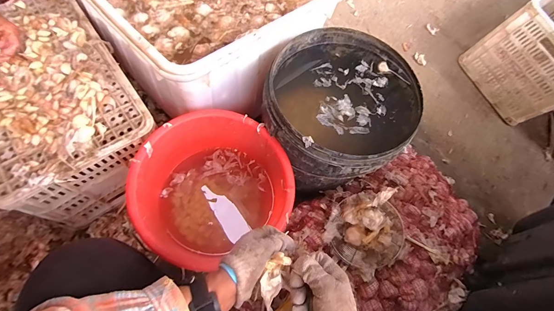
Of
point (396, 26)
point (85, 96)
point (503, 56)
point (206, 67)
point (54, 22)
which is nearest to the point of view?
point (206, 67)

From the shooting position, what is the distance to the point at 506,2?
1246 millimetres

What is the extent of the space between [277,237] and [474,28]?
1293 millimetres

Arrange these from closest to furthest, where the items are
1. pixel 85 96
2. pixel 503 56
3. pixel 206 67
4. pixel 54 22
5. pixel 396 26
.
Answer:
1. pixel 206 67
2. pixel 85 96
3. pixel 54 22
4. pixel 503 56
5. pixel 396 26

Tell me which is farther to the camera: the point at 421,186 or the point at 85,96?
the point at 421,186

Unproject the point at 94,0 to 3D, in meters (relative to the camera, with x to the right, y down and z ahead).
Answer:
(-0.372, -0.317, 0.569)

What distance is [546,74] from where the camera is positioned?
0.902 meters

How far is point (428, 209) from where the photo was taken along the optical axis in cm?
75.3

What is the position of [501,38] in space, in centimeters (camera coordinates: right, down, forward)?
(77.0, -40.1, 95.3)

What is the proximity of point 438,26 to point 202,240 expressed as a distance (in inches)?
48.17

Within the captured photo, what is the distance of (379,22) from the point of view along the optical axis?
1.094m

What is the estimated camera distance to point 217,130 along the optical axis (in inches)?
27.54

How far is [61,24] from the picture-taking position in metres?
0.687

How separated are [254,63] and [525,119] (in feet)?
3.375

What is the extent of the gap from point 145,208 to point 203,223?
21.5 centimetres

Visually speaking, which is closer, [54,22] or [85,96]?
[85,96]

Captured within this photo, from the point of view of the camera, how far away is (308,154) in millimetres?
576

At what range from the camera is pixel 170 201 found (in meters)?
0.776

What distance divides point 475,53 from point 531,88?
220mm

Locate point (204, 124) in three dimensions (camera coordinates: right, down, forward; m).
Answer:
(-0.176, -0.074, 0.669)

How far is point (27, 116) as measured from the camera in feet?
1.918

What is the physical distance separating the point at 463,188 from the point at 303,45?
74.3cm

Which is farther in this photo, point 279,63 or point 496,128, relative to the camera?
point 496,128
